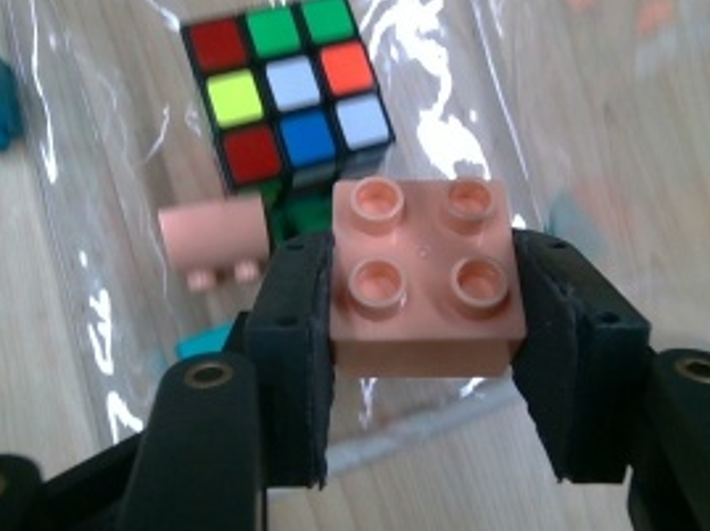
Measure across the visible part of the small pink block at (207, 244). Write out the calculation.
Physical size: about 3.1 cm
Edge pixels: (168, 251), (267, 234)
Apparent size = sqrt((267 - 168)^2 + (251 - 234)^2) = 100 px
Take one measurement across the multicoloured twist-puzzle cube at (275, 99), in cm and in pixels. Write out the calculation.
Physical size: about 5.3 cm
Edge pixels: (212, 119), (371, 71)
Apparent size = sqrt((371 - 212)^2 + (119 - 71)^2) = 166 px
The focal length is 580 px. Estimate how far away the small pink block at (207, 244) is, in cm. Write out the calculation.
Depth = focal length * physical size / apparent size = 580 * 3.1 / 100 = 18.0 cm
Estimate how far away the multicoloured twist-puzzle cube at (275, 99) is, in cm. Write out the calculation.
Depth = focal length * physical size / apparent size = 580 * 5.3 / 166 = 18.5 cm
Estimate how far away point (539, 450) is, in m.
0.242
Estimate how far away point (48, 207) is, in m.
0.214
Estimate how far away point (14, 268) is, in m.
0.208
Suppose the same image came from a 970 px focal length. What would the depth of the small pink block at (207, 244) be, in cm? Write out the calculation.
Depth = focal length * physical size / apparent size = 970 * 3.1 / 100 = 30.1 cm
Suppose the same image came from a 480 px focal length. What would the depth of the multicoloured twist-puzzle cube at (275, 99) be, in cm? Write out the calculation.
Depth = focal length * physical size / apparent size = 480 * 5.3 / 166 = 15.3 cm
